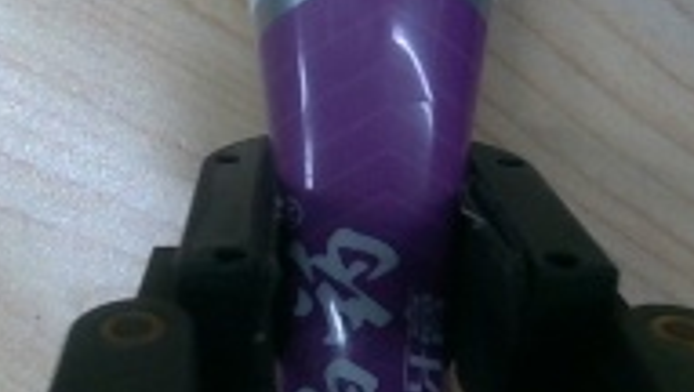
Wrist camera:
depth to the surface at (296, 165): 0.083 m.
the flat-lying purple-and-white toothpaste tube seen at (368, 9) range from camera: 0.078 m.
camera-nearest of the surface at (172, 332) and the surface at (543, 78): The surface at (172, 332).
